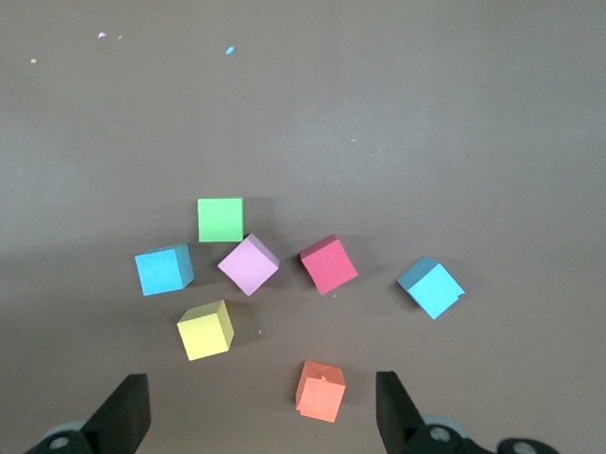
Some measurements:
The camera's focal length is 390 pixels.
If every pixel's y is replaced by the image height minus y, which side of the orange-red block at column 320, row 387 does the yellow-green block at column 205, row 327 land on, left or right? left
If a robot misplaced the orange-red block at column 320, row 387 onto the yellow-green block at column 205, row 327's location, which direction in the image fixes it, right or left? right
